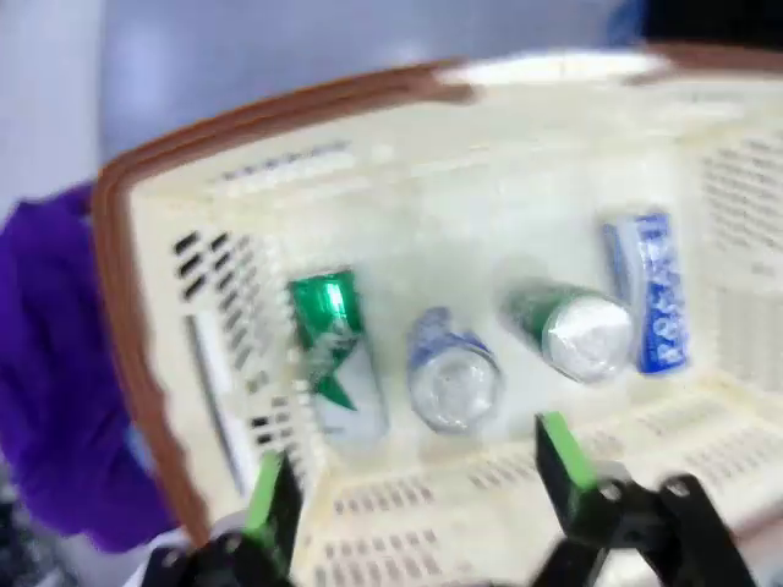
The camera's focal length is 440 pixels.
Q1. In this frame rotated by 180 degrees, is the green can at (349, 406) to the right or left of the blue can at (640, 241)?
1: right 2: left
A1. 1

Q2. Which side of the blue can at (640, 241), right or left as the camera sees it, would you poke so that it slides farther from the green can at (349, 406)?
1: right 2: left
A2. 2

